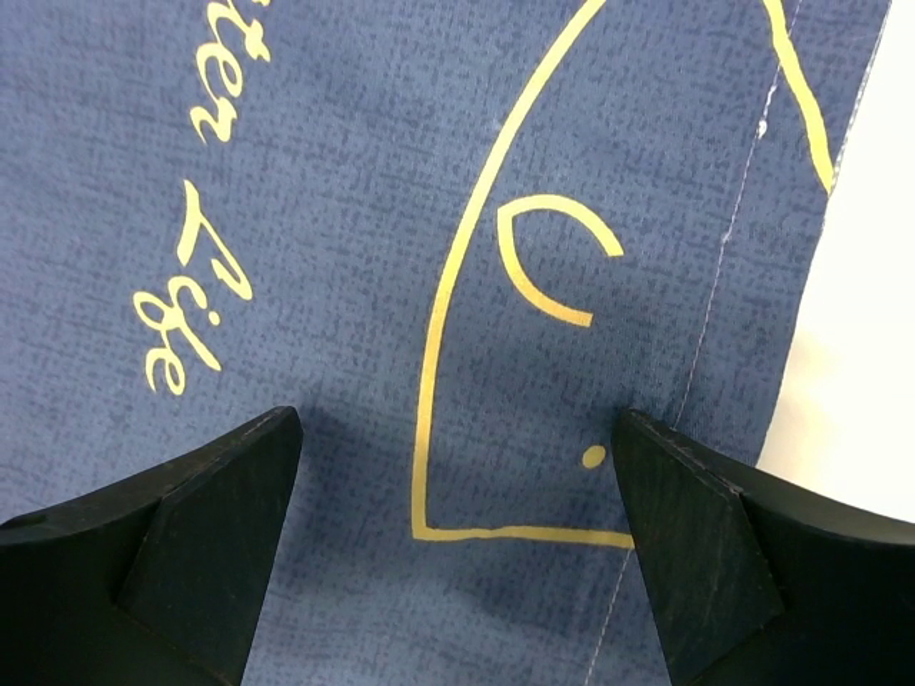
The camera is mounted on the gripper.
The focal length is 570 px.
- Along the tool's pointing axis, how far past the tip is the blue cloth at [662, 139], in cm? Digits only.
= 4.8
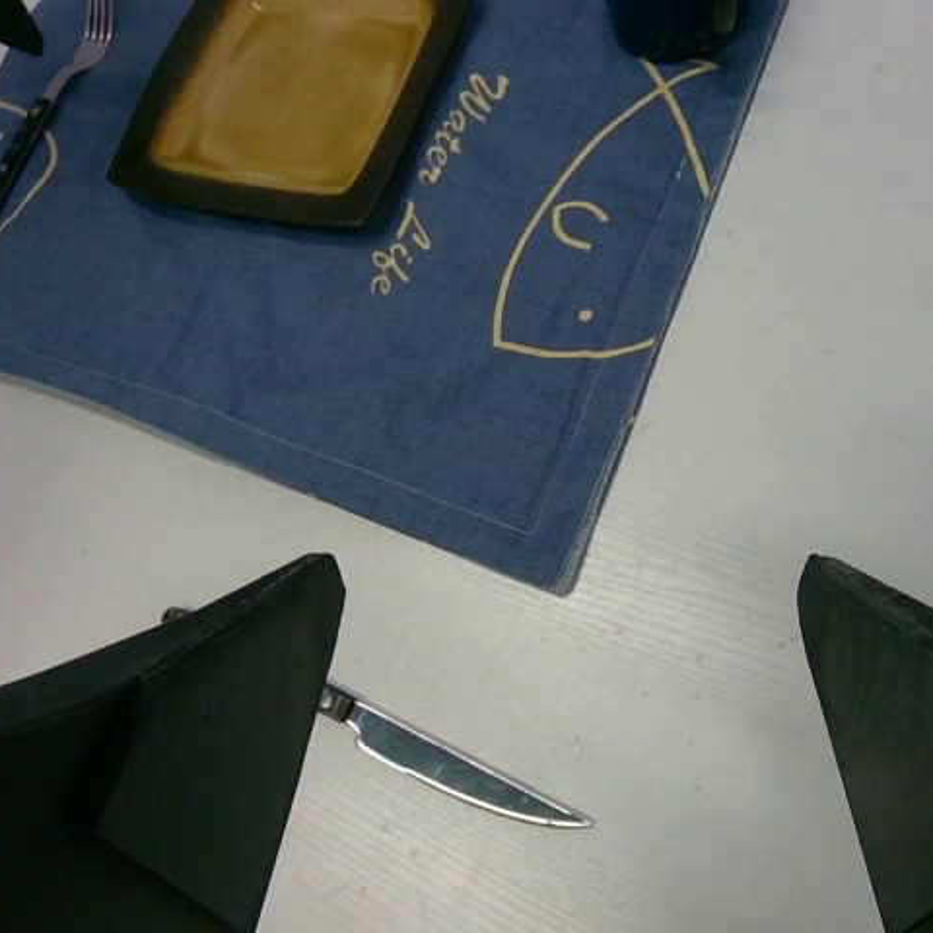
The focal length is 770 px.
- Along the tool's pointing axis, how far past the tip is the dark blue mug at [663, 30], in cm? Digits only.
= 37.0
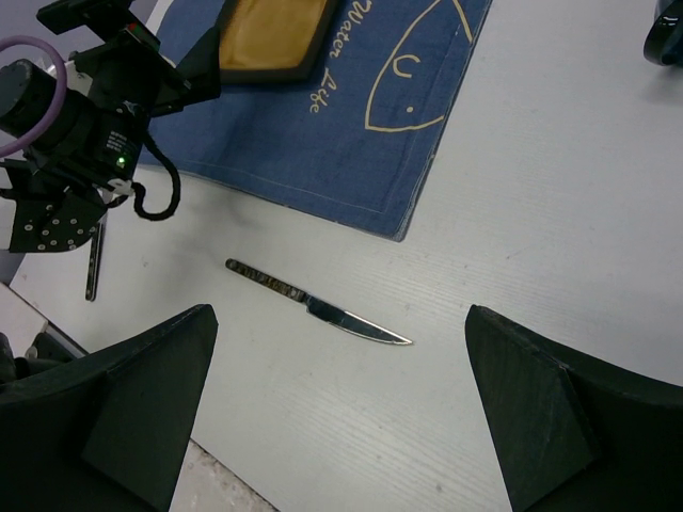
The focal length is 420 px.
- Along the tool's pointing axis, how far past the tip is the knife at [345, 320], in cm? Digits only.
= 13.4
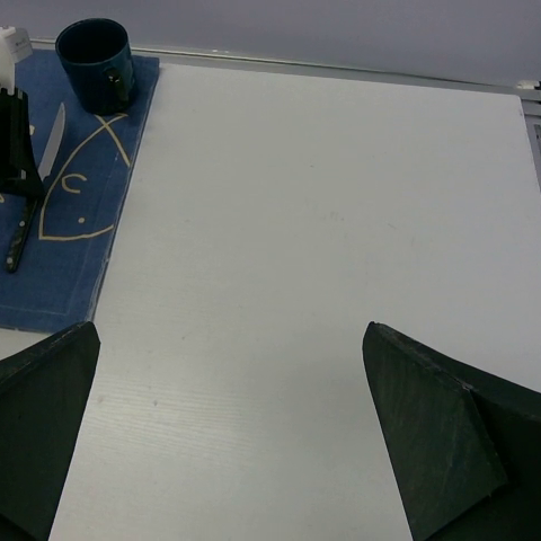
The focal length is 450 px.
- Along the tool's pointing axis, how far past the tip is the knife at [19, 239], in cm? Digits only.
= 26.1
